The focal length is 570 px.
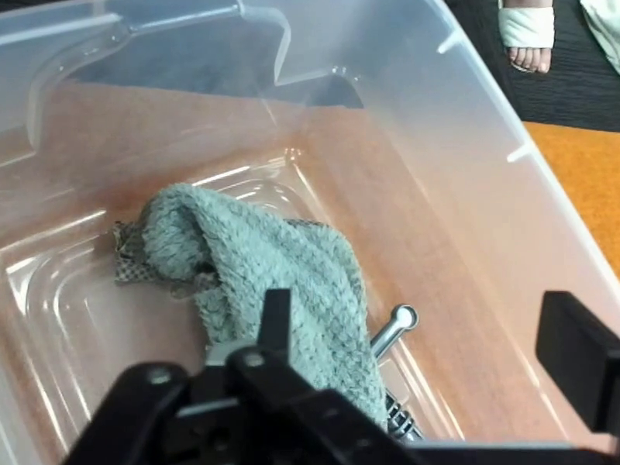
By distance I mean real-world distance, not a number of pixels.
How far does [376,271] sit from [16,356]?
200mm

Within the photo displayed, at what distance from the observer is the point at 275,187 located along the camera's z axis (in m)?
0.361

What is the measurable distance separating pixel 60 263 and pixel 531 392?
25.4cm

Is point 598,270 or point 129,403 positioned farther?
point 598,270

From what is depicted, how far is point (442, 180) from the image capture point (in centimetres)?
30.0

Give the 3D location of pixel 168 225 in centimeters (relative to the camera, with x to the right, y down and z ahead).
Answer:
(-7.0, -0.3, 28.3)

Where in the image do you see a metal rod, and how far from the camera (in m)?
[393,332], 0.332 m

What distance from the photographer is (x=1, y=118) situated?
21.8cm

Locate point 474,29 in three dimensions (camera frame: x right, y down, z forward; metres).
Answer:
(0.371, -0.459, 1.292)

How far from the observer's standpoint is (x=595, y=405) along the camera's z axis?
13.4 centimetres

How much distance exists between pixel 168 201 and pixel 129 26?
8.9 cm

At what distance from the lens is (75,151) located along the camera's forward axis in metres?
0.261

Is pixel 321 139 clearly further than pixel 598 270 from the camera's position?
Yes

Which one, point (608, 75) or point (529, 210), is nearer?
point (529, 210)

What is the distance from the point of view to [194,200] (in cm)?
27.3

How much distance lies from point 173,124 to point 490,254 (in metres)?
0.173

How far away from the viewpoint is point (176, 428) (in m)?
0.108

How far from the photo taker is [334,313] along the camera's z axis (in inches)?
10.76
